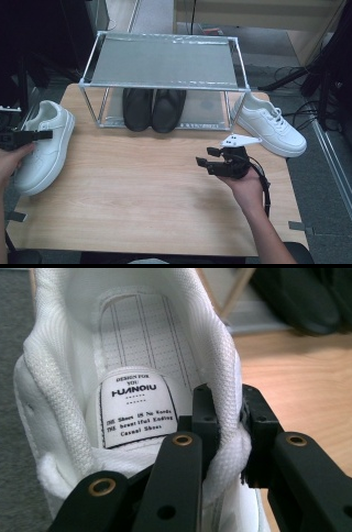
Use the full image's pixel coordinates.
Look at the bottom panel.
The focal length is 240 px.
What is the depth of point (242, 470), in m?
0.08
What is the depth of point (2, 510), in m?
0.66
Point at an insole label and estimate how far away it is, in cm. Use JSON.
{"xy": [134, 409], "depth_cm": 13.4}
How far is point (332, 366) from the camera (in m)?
0.32
